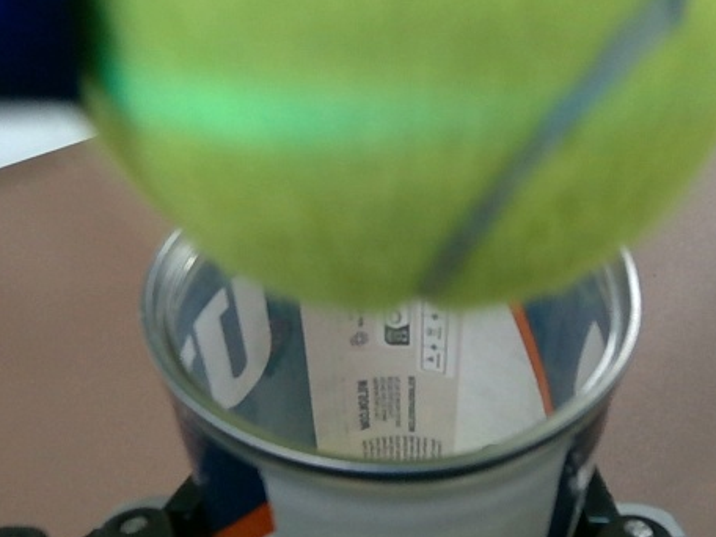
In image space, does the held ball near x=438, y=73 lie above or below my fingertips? Above
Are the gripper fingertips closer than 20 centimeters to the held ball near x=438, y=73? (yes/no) Yes
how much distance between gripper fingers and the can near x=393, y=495 About 8.2 centimeters
